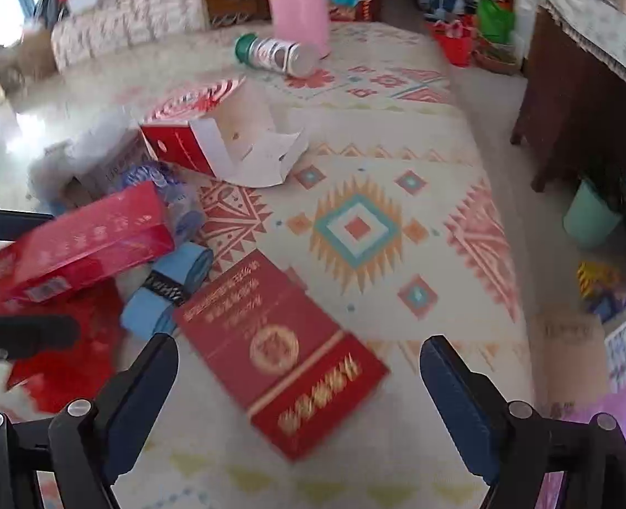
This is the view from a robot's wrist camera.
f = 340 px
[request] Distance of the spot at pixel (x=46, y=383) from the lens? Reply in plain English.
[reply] Around 12 cm.
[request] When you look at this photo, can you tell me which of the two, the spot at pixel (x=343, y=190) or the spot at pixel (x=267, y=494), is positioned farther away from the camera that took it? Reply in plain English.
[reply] The spot at pixel (x=343, y=190) is more distant.
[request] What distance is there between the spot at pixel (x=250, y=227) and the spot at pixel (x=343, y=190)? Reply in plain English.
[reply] Somewhere around 7 cm.
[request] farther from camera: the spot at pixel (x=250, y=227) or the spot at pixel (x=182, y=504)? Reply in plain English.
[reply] The spot at pixel (x=250, y=227).
